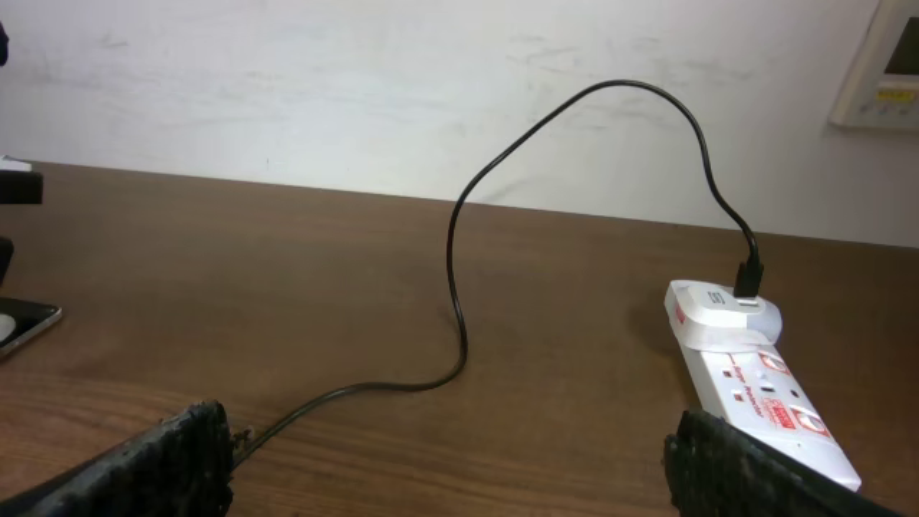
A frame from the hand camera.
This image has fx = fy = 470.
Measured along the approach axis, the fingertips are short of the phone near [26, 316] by 24 cm.
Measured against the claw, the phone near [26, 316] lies left.
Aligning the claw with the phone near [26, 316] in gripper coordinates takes 35 cm left and 13 cm down.
